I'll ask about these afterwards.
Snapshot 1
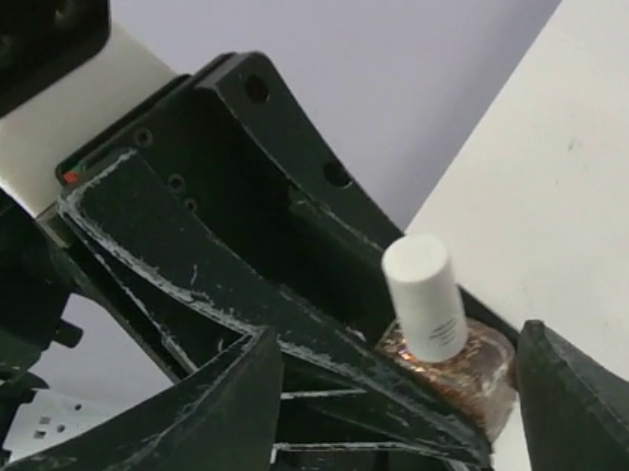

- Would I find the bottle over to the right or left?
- right
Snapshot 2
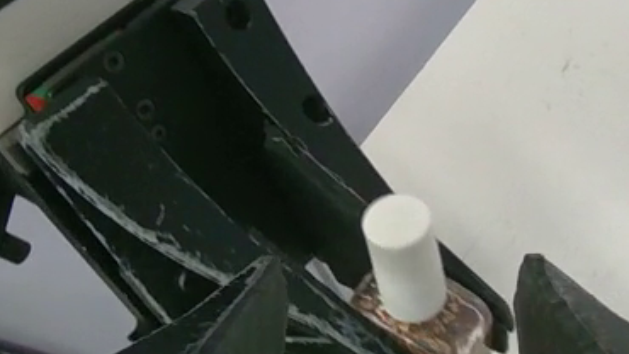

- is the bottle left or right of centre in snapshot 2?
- right
